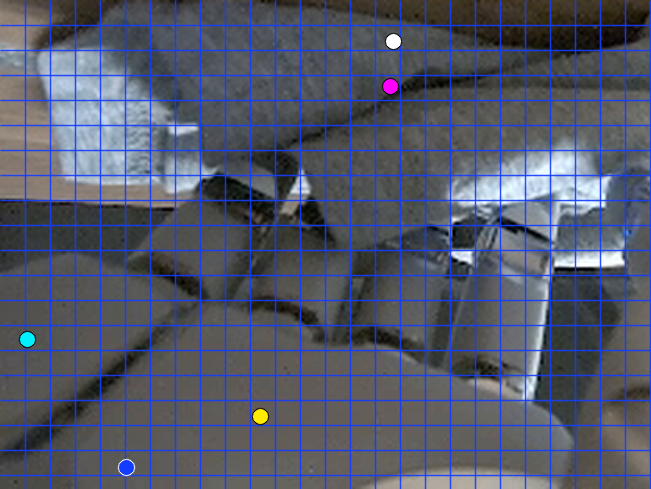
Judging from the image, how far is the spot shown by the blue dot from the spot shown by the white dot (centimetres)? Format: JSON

{"result_cm": 8.4}

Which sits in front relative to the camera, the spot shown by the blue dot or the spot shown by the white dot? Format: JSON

{"result": "spot shown by the blue dot"}

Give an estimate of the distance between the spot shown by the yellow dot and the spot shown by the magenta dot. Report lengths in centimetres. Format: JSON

{"result_cm": 7.0}

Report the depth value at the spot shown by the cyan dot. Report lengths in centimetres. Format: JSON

{"result_cm": 7.0}

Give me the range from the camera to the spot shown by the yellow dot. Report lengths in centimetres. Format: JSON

{"result_cm": 6.6}

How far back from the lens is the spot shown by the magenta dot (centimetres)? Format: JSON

{"result_cm": 11.8}

